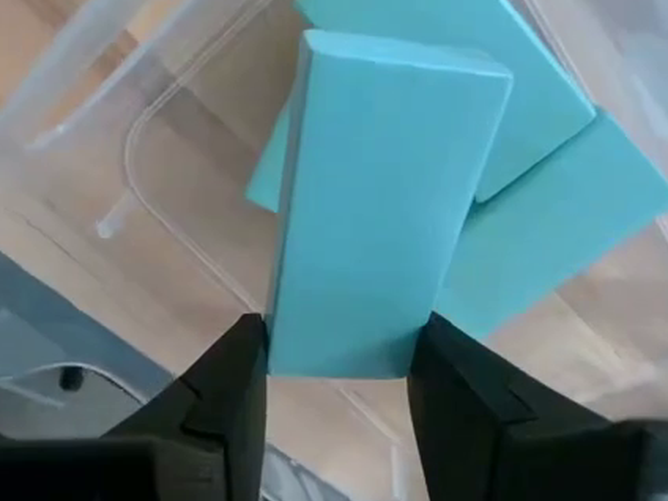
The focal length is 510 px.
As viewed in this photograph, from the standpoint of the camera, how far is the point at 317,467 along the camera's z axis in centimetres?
23.2

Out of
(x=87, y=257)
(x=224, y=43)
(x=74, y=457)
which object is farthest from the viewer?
(x=87, y=257)

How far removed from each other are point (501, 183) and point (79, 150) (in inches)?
4.74

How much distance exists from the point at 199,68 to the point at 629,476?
0.429ft

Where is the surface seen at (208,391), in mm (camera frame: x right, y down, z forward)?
(-17, 19, 69)

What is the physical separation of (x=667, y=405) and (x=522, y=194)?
5.58 inches

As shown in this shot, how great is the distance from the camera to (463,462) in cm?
7.5

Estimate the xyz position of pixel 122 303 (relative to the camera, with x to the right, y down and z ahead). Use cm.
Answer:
(-7.8, 1.9, 18.1)

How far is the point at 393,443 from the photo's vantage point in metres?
0.225

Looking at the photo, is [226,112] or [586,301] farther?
[586,301]

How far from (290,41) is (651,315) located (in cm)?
14.7

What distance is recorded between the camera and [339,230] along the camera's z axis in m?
0.082

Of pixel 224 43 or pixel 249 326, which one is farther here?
pixel 224 43

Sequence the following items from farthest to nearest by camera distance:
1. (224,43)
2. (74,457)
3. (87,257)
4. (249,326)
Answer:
(87,257) > (224,43) > (249,326) > (74,457)

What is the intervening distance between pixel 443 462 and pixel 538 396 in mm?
20

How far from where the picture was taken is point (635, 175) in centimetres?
11.2

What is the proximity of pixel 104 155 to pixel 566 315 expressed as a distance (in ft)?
0.523

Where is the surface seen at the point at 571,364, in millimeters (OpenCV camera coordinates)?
(84, 41, 192)

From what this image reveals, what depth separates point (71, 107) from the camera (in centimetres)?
14.3

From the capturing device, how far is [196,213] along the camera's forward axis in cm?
16.2

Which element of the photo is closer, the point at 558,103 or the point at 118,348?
the point at 558,103

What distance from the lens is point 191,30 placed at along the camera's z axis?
0.434 feet

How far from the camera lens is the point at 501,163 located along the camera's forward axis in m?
0.112
